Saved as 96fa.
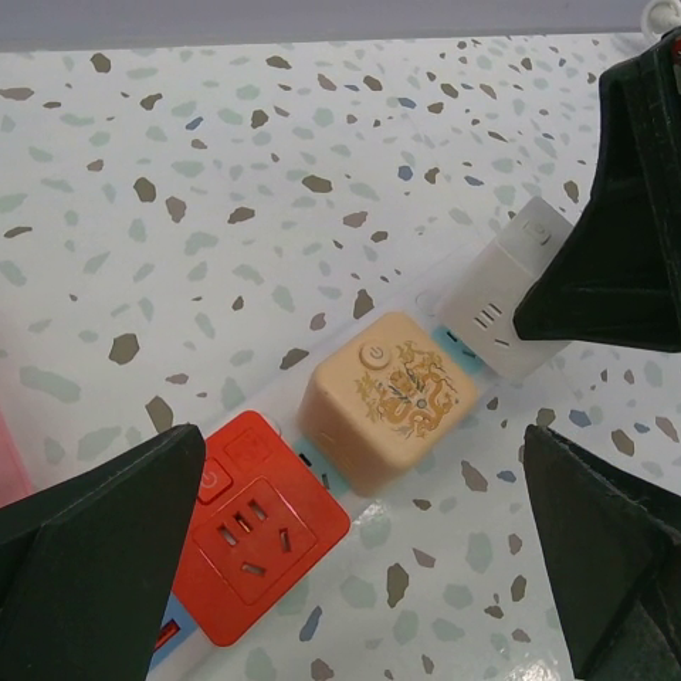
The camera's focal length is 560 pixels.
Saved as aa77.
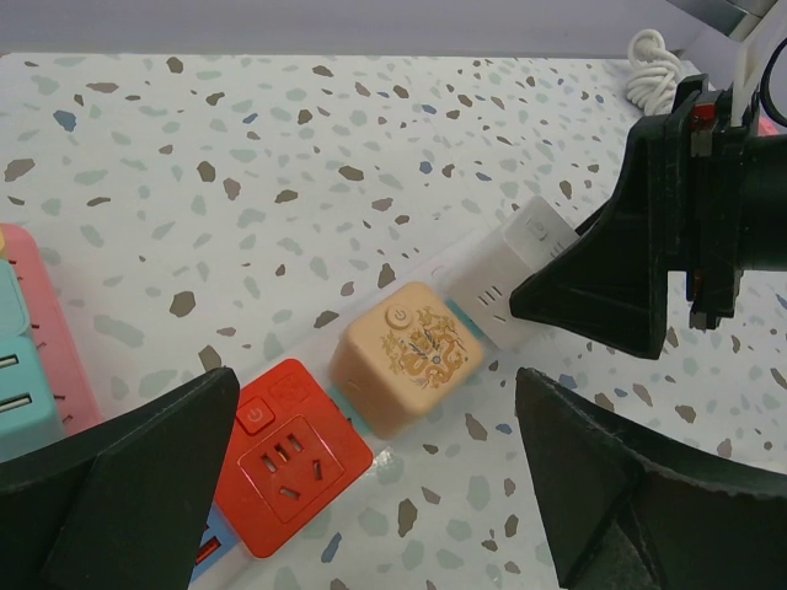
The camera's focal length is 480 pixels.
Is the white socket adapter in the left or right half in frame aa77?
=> right
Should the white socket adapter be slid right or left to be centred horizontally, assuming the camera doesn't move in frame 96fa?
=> left
